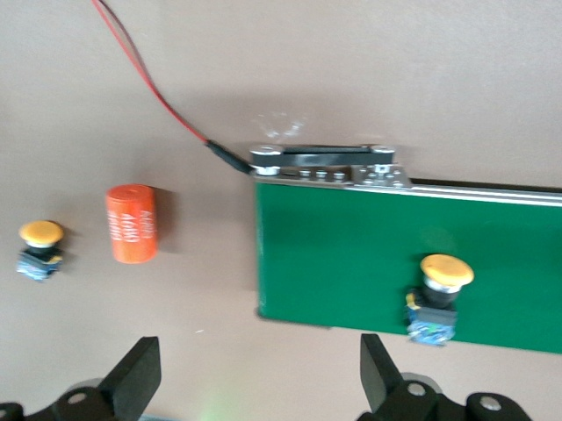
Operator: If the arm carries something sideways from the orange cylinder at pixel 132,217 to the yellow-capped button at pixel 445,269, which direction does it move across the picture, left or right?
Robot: right
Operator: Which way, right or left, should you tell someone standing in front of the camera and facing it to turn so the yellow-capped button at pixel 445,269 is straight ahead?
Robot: left
